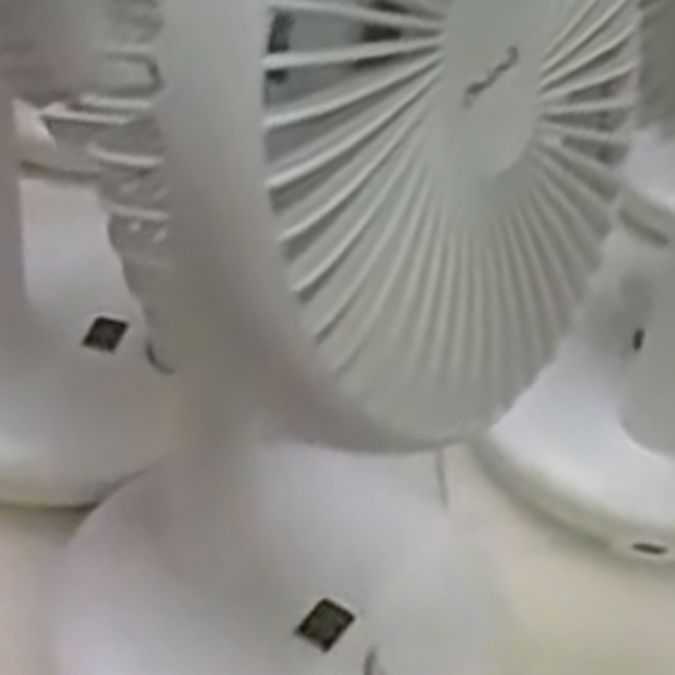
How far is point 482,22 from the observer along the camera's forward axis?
10.48 inches

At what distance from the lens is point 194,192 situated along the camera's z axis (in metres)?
0.23

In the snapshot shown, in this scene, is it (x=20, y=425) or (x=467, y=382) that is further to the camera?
(x=20, y=425)

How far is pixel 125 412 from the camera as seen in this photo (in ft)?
1.42

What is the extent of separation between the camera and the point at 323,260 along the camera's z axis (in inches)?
9.38

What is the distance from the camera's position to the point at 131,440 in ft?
1.40

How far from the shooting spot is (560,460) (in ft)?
1.46

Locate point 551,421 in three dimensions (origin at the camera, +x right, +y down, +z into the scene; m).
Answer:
(0.060, 0.023, 0.452)

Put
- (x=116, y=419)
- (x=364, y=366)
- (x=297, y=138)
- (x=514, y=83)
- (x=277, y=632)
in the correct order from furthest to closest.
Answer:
(x=116, y=419)
(x=277, y=632)
(x=514, y=83)
(x=364, y=366)
(x=297, y=138)

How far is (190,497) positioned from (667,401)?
5.28 inches

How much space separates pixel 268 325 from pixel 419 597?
0.548 feet

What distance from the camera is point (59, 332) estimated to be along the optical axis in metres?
0.46

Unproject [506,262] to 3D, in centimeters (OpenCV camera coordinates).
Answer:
(2.9, -1.3, 27.6)

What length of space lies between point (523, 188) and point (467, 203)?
0.02 m

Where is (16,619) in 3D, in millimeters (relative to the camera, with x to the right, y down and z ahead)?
(-80, 70, 401)

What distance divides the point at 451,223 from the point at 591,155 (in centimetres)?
6.1

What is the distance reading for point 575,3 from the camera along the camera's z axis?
0.29 meters

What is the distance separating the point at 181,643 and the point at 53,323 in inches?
4.32

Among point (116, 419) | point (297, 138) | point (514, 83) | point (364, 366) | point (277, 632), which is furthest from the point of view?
point (116, 419)

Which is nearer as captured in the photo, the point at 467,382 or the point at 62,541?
the point at 467,382

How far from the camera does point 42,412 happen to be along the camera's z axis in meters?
0.44

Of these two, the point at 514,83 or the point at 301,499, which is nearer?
the point at 514,83

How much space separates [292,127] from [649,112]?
201mm
